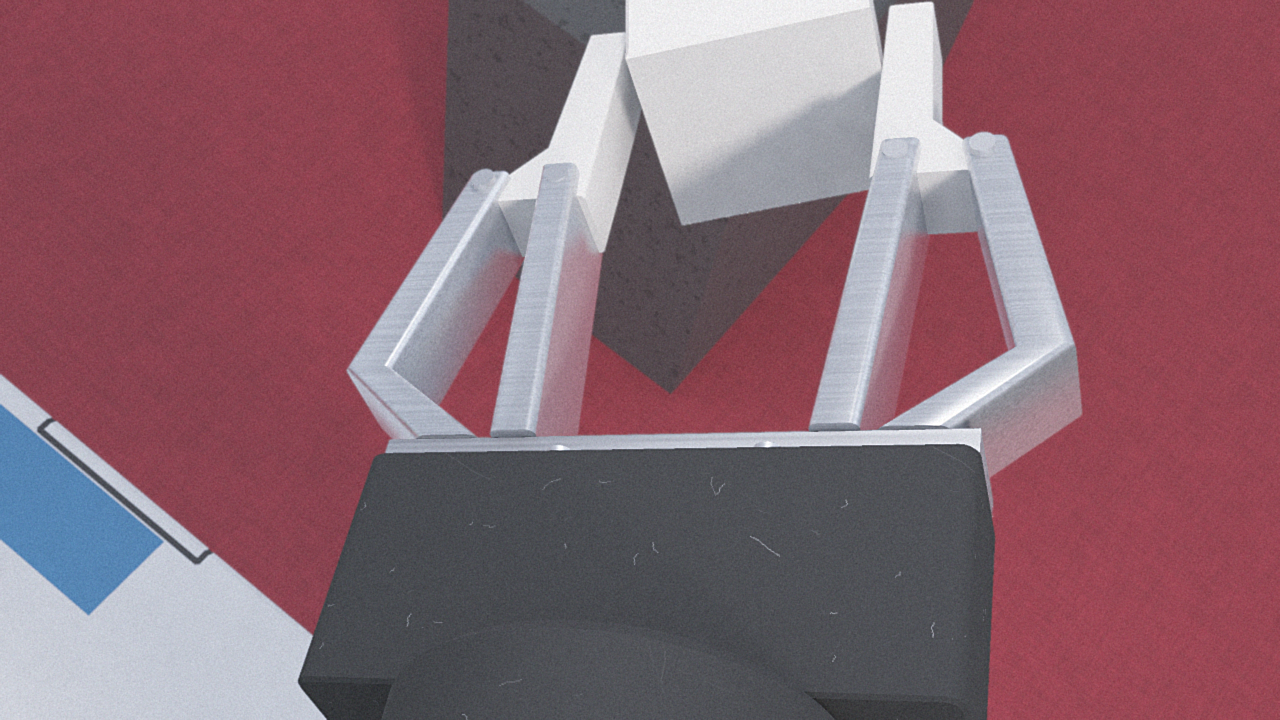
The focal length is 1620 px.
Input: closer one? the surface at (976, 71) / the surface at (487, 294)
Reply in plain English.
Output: The surface at (487, 294), by the look of it.
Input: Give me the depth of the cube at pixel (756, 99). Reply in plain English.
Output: About 30.8cm.
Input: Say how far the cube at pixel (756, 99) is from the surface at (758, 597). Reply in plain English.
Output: It's about 11.6cm.
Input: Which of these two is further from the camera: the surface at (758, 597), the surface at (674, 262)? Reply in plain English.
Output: The surface at (674, 262) is the farther one.
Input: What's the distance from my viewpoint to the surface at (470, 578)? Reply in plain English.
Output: Maybe 24.3cm.
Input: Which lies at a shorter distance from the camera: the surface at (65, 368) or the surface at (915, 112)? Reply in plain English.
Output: Pretty sure it's the surface at (915, 112).
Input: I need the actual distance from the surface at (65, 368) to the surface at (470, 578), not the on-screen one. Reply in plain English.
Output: About 130.7cm, straight-line.
